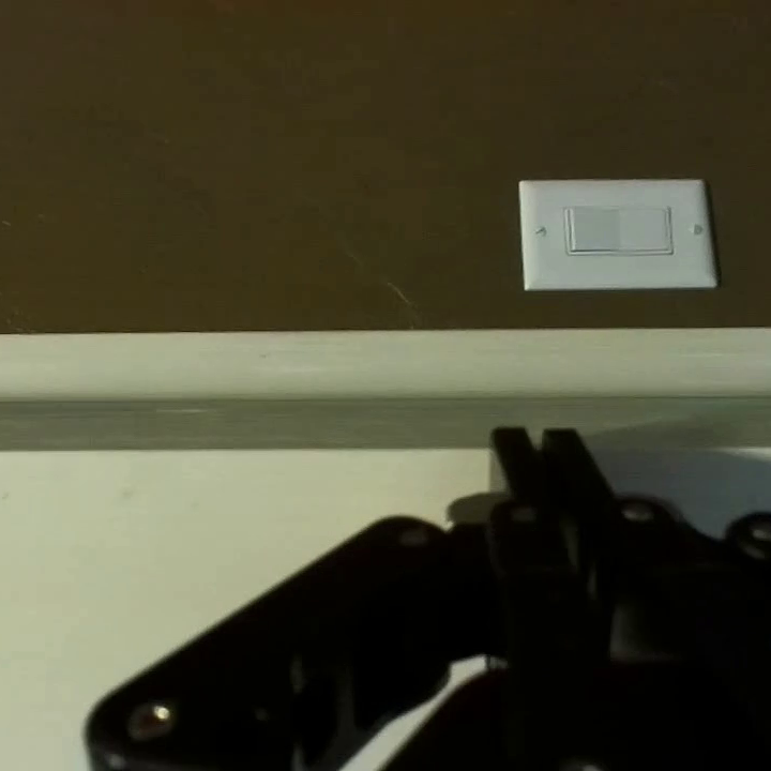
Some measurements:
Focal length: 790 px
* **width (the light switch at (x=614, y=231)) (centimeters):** 7.4
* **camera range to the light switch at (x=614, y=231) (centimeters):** 50.7
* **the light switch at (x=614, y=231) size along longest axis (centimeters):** 12.3
